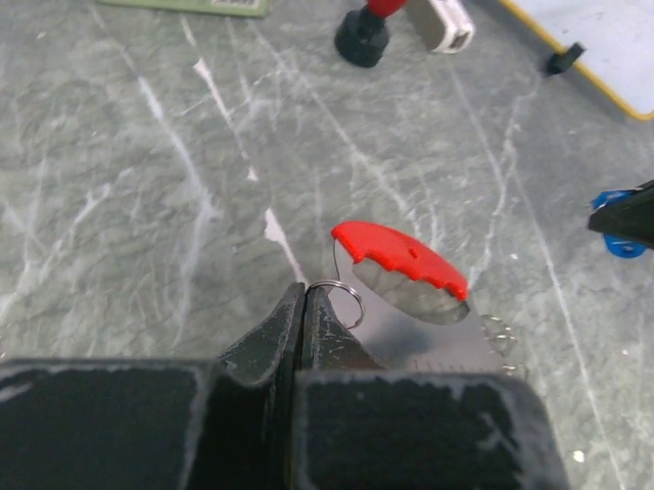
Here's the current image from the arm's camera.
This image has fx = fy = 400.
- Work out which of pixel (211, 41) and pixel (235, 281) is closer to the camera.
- Closer: pixel (235, 281)
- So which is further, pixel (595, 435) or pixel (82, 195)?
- Pixel (595, 435) is further.
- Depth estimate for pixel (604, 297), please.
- It's about 307 mm away.
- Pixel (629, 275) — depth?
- Close to 330 mm.
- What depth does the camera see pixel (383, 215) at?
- It's 262 mm away.
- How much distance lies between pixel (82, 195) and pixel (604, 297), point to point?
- I'd say 360 mm.
